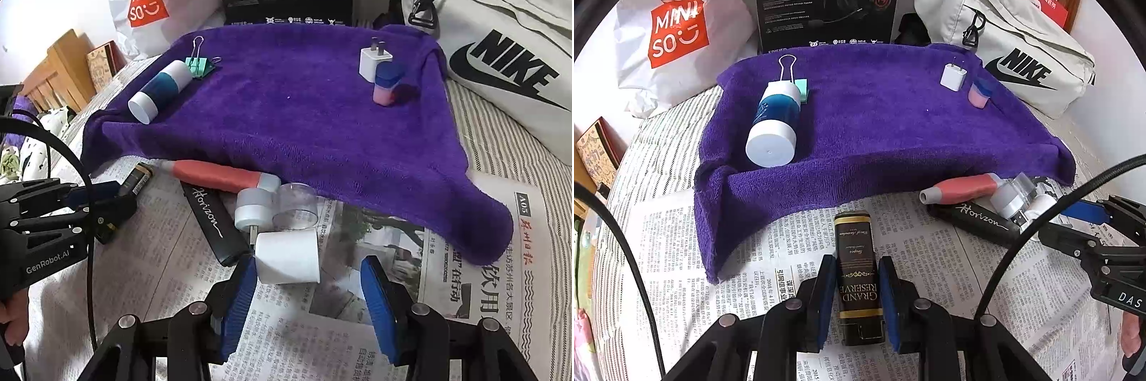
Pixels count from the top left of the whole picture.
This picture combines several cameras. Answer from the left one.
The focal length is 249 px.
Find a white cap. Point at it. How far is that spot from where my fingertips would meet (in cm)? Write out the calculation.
Where the fingertips would meet: pixel (311, 266), depth ≈ 12.9 cm
White cap: pixel (290, 256), depth ≈ 11.7 cm
Ahead = object depth - fingertip depth = 11.7 - 12.9 = -1.2 cm
Right of the fingertips ≈ -1.0 cm
Down from the fingertips ≈ -0.8 cm
Total distance = √(ahead² + right² + down²) = √((-1.2)² + (-1.0)² + (-0.8)²) = 1.8 cm
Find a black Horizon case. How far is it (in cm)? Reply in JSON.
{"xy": [213, 222], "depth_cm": 14.6}
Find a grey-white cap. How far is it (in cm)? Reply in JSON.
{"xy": [254, 209], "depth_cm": 13.7}
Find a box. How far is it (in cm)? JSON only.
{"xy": [139, 177], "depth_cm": 17.2}
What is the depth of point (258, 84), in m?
0.231
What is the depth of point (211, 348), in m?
0.061
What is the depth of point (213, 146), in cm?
15.2
